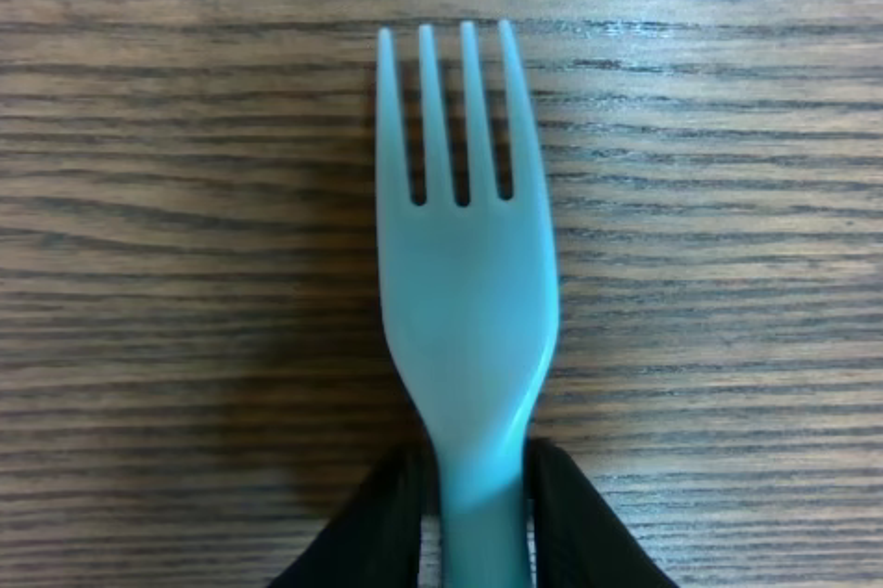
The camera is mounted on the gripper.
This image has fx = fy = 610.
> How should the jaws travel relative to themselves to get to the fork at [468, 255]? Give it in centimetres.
0.1 centimeters left, 3.6 centimeters up, 0.4 centimeters forward
